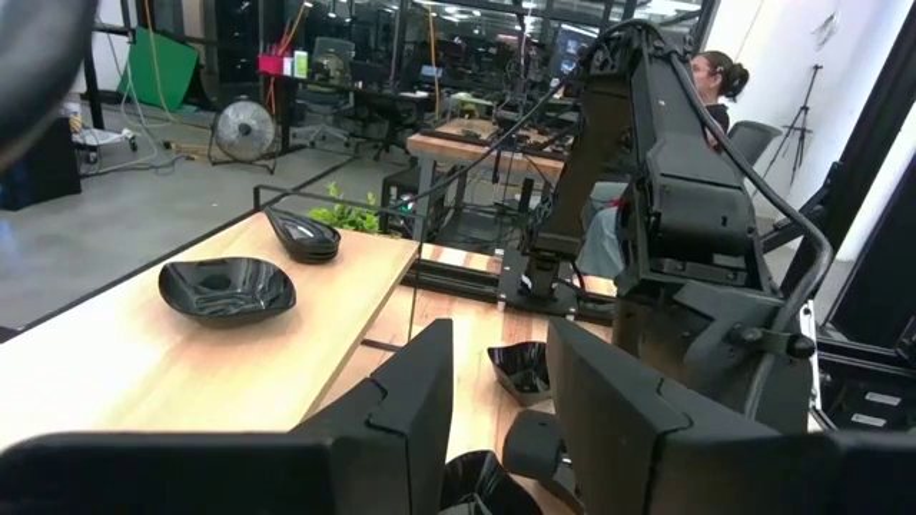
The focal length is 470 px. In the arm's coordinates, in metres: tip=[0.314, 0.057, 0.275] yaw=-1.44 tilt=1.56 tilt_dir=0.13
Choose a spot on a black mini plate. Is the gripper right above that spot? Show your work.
Black mini plate: pixel (231, 291)
Where the gripper would land: below the picture
Error right in the picture: about -0.172 m
Error up in the picture: about 0.218 m
Picture right, in the arm's axes = (cos(yaw), sin(yaw)) = (cos(-1.44), sin(-1.44)) = (0.130, -0.991)
Picture up, in the arm's axes = (-sin(yaw), cos(yaw)) = (0.991, 0.130)
Move = error right * picture right + error up * picture up = -0.172 * (0.130, -0.991) + 0.218 * (0.991, 0.130) = (0.194, 0.199) m
New position = tip + move = (0.314, 0.057) + (0.194, 0.199) = (0.508, 0.256) m
Length of the move = sqrt(0.194^2 + 0.199^2) = 0.278 m
Lined up (within 0.02 m)? 0.278 >= 0.02, so no
